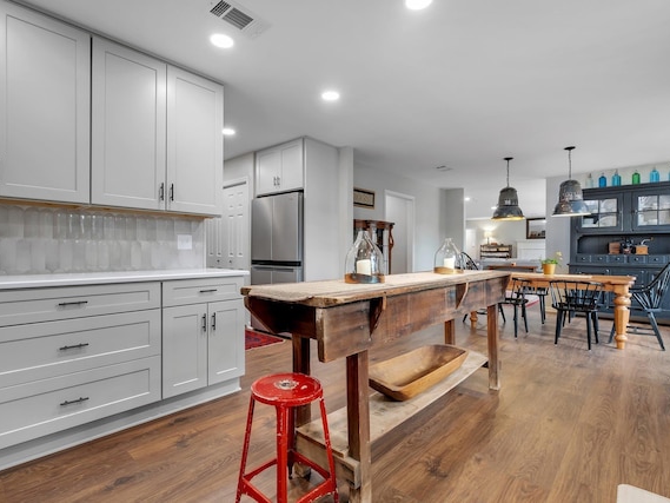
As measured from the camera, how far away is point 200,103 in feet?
9.43

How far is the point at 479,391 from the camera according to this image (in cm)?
276

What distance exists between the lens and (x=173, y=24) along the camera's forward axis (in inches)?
88.1

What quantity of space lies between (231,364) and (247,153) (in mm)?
3413

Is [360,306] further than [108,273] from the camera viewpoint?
No

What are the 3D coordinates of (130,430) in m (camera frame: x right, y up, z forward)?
(-1.24, -1.09, 2.11)

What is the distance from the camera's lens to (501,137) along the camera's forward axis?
14.5ft

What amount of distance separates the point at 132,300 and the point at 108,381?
472mm

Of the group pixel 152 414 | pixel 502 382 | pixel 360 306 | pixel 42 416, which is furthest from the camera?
pixel 502 382

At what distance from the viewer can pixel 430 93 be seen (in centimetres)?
325

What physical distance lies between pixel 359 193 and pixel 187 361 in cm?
398

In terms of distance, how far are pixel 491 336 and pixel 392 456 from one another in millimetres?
1345

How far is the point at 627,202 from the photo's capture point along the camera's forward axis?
220 inches

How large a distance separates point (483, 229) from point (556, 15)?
1379 centimetres

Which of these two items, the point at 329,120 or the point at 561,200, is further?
the point at 561,200

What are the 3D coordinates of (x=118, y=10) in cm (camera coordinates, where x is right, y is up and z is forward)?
(-131, 146, 210)

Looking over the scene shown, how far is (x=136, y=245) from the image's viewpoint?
8.92 ft

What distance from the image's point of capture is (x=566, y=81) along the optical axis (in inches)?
118

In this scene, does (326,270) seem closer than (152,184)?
No

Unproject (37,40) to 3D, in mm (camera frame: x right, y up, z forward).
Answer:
(-1810, 1279, 2096)

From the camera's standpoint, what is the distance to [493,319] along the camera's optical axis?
9.09 feet

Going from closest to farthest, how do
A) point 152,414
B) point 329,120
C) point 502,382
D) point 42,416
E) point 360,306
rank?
point 360,306 < point 42,416 < point 152,414 < point 502,382 < point 329,120

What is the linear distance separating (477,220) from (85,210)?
14942 mm
